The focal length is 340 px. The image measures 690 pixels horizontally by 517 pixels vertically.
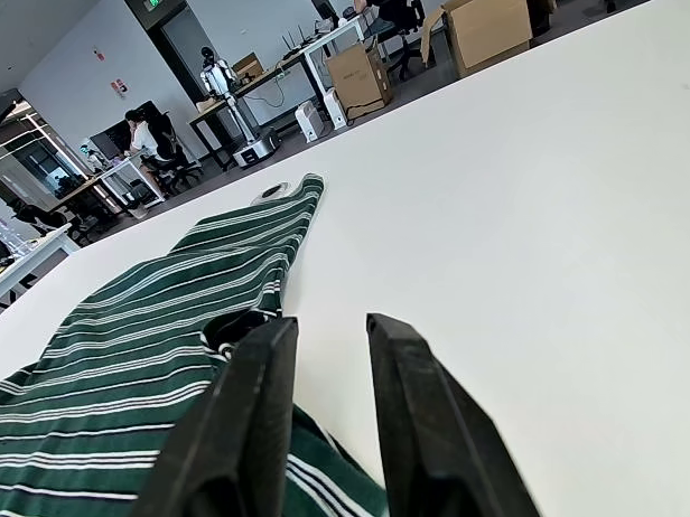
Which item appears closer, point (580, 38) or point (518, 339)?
point (518, 339)

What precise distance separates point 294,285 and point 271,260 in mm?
45

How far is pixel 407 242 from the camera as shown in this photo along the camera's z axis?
0.226m

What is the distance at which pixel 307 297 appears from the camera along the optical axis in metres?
0.226

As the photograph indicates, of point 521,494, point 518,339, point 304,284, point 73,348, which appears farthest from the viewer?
point 73,348

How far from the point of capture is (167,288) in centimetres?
33.9

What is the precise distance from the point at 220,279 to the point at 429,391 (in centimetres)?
27.1

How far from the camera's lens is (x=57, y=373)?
30.5 cm

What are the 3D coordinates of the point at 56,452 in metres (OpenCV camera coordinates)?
(-0.188, 0.126, 0.209)

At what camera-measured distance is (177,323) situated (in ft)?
0.891

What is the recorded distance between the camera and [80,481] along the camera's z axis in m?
0.181

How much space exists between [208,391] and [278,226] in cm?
27.3

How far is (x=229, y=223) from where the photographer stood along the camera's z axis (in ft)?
1.297

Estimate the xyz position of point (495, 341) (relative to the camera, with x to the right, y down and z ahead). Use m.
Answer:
(0.066, 0.037, 0.148)

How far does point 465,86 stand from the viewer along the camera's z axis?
1.256 ft

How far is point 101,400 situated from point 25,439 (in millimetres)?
82

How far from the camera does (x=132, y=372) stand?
24.2cm

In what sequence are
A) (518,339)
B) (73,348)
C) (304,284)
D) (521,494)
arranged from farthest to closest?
(73,348) > (304,284) > (518,339) > (521,494)

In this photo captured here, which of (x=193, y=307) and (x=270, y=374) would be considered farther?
(x=193, y=307)

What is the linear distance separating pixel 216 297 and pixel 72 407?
130mm

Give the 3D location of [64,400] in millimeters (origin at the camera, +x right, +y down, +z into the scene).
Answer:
(-222, 112, 259)

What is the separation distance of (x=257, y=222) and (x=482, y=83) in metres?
0.274

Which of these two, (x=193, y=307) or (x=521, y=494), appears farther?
(x=193, y=307)
